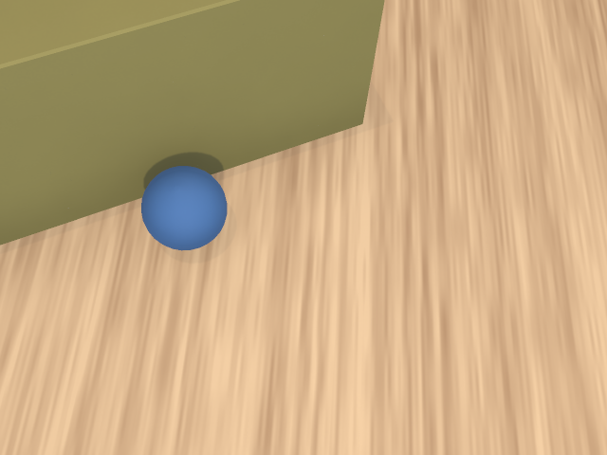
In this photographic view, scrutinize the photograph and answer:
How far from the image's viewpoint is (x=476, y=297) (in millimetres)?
245

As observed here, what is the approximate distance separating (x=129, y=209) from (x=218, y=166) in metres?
0.044

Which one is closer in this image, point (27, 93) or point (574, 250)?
point (27, 93)

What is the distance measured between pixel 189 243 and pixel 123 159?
4.2 cm

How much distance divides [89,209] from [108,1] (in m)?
0.100

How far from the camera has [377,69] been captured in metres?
0.294

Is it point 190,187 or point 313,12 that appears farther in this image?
point 190,187

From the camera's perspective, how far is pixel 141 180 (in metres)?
0.250

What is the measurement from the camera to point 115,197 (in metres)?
0.254

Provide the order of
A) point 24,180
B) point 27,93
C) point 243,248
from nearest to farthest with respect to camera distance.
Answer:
point 27,93
point 24,180
point 243,248

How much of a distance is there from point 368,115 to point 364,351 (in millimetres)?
115

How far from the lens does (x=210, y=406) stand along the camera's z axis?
226 millimetres

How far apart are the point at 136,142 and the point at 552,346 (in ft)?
0.606

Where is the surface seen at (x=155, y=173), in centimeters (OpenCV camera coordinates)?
(-6.3, -2.3, 24.9)

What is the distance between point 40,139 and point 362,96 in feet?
0.436

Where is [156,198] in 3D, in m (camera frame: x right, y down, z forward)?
(-0.057, -0.011, 0.226)

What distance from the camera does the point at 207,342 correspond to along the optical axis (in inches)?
9.28

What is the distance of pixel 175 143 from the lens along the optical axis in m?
0.236

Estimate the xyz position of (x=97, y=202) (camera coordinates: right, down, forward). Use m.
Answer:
(-0.089, -0.011, 0.251)

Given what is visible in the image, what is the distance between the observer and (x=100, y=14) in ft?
0.590

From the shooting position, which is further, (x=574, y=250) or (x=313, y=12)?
(x=574, y=250)

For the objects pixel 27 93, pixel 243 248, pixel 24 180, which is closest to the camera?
pixel 27 93

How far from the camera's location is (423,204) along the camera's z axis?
26.3 centimetres
